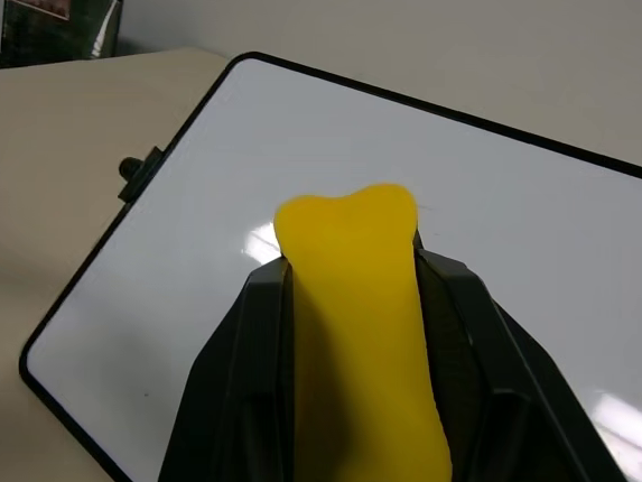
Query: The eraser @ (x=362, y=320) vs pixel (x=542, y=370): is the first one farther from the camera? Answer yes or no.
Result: yes
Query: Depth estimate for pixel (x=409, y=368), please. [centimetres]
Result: 8.6 cm
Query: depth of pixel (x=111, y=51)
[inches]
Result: 30.3 in
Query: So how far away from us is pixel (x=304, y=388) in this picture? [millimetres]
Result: 87 mm
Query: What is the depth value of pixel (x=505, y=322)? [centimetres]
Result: 7.3 cm
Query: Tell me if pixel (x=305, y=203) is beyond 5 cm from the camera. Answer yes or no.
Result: yes
